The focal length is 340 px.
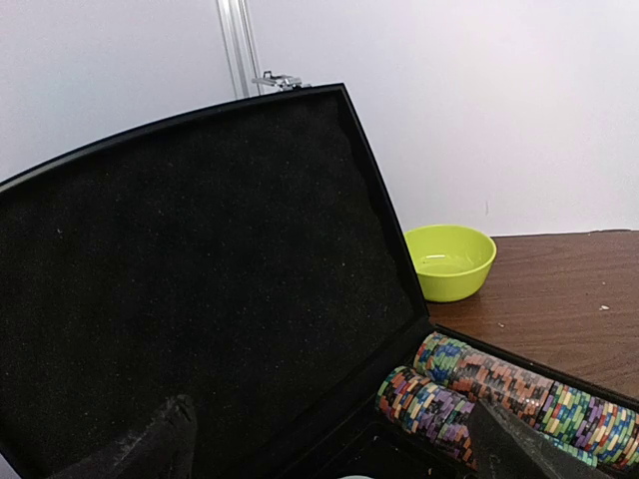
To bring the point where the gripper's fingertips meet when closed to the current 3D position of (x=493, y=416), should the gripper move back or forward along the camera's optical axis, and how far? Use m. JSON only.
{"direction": "back", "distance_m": 0.017}

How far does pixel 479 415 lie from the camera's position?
0.281ft

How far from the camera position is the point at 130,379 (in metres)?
0.145

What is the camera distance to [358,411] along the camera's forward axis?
7.91 inches

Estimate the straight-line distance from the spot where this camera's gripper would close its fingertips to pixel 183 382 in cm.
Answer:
10.8

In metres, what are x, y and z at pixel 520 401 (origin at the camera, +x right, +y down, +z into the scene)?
(0.122, 0.097, 0.175)

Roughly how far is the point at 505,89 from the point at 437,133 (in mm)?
114

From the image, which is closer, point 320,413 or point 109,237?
point 109,237

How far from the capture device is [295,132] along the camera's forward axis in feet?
0.707

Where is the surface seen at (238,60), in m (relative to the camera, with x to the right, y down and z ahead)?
(-0.125, -0.259, 0.400)

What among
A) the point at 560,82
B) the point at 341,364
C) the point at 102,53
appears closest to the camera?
the point at 341,364

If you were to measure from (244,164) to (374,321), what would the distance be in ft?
0.483

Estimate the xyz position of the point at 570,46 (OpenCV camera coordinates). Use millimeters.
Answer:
(322, -270, 310)

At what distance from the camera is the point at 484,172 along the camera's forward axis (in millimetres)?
424

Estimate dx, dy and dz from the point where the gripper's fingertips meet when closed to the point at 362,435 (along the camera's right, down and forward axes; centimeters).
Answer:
(2.2, 7.4, 10.9)

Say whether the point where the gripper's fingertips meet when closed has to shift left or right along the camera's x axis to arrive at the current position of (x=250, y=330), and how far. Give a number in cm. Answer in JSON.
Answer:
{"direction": "left", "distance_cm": 4.7}

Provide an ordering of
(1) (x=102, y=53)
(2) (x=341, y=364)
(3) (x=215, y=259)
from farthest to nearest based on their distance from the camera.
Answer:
(1) (x=102, y=53)
(2) (x=341, y=364)
(3) (x=215, y=259)

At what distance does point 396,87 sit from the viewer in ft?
1.315

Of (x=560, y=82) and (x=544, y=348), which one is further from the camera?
(x=560, y=82)

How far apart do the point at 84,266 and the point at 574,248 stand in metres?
0.514

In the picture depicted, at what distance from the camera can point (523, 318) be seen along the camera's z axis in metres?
0.292

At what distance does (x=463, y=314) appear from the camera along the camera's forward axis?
0.318 m

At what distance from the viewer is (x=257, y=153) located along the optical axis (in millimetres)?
199

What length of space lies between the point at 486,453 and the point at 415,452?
131mm

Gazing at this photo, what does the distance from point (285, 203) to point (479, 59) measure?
0.342 metres

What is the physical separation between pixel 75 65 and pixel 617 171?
0.696m
